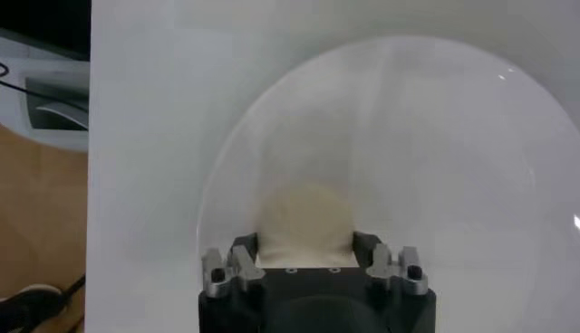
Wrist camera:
1. What's the range from the camera to pixel (x=177, y=27) (millimetres)? Roughly is fine. Answer in a sentence.
The z-distance from the camera to pixel (x=177, y=27) is 233 mm.
2. Pixel (x=174, y=33) is less than 550 mm from camera, true? True or false?
True
3. Please tell me the depth of pixel (x=195, y=274) as seen from the camera. Measure in millimetres. Roughly is fine. Answer in a sentence.
Pixel (x=195, y=274) has a depth from the camera of 239 mm.
4. How much distance separates the camera from pixel (x=25, y=180) (millimetres)? Roughly is fine. Answer in a sentence.
The range from the camera to pixel (x=25, y=180) is 915 mm.
